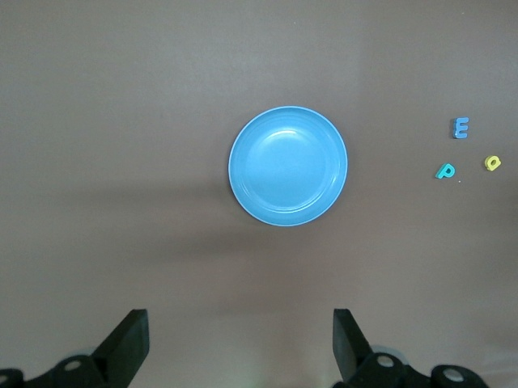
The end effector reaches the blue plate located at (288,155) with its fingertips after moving 5 cm to the right, 10 cm up and 37 cm forward.
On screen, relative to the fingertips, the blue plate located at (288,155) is higher.
